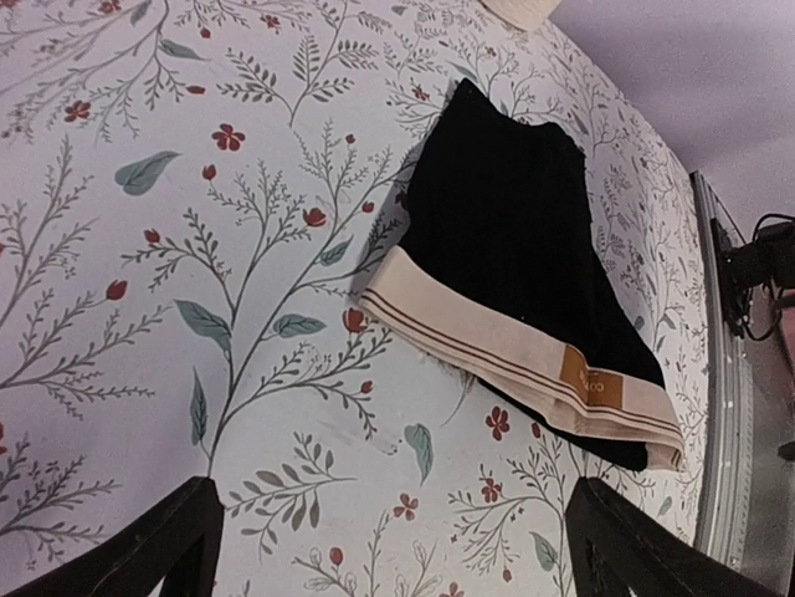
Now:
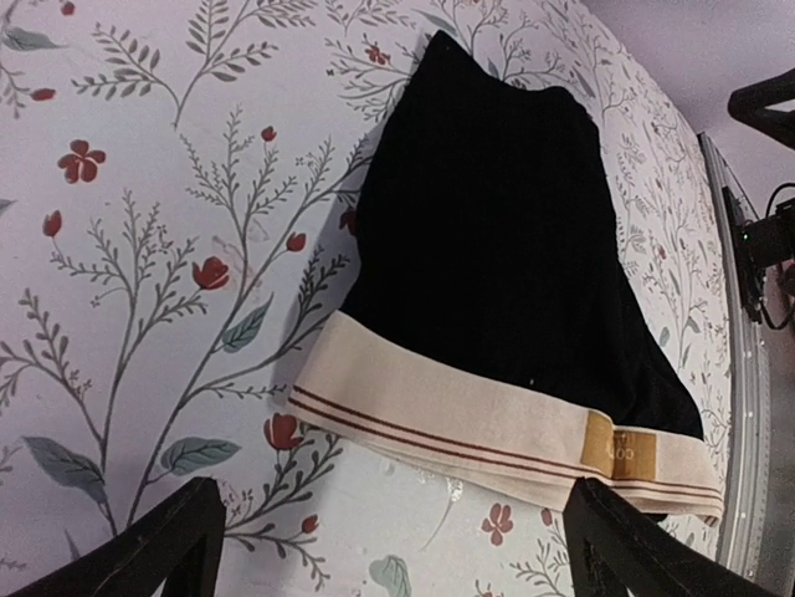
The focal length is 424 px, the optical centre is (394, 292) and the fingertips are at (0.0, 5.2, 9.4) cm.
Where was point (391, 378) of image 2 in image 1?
[427, 296]
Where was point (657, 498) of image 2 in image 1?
[624, 423]
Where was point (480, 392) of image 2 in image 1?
[485, 316]
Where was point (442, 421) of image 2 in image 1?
[460, 329]
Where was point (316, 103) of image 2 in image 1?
[380, 123]
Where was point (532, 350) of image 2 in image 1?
[523, 296]
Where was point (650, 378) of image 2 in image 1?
[617, 336]
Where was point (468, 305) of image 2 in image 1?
[479, 260]
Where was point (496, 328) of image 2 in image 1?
[498, 278]
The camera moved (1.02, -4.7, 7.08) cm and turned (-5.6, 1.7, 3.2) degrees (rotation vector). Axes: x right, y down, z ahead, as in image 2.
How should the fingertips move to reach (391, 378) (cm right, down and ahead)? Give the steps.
Match in image 1: (427, 296)
Lens distortion: small
Corrected for the turn = (427, 296) rotated by (5.6, -1.7, -3.2) degrees = (413, 253)
Shift in y = 253 − 378 = -125 px
Pixels from centre = 253 − 292 = -39 px
Depth = (focal length × move down − pixels from centre × move ahead) / shift = (424 × (-4.7) − (-39) × 7.08) / (-125) = (-1992.8 − (-276.12)) / (-125) = -1716.68 / (-125) = 13.7 cm
Right of the camera = (x − centre x) × depth / focal length = (391 − 394) × 13.7 / 424 = -0.1 cm
Down from the camera = (y − centre y) × depth / focal length = (378 − 292) × 13.7 / 424 = 2.8 cm
From the fingertips = (right, down, depth) − fingertips = (-0.1, 2.8, 13.7) − (0.0, 5.2, 9.4) = (-0.1, -2.4, 4.3) cm
Between the fingers? no
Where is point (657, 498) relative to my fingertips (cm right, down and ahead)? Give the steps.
Match in image 1: (624, 423)
Lens distortion: too large to triangulate
Estimated depth ≈ 15.4 cm
Right of the camera ≈ 12.2 cm
Down from the camera ≈ 9.5 cm
From the fingertips = (right, down, depth) − fingertips = (12.2, 9.5, 15.4) − (0.0, 5.2, 9.4) = (12.2, 4.3, 6.0) cm
Between the fingers? no
